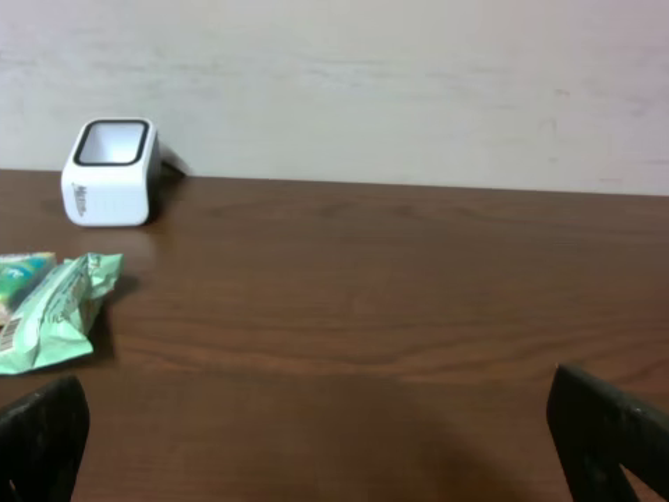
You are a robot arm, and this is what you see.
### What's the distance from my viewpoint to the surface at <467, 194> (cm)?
59.7 cm

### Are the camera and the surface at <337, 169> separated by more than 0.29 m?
yes

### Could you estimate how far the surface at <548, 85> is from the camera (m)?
0.557 m

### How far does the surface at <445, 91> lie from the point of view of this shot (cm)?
55.8 cm

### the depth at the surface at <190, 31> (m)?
0.518 m

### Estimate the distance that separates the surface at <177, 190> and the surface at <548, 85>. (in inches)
18.7 in

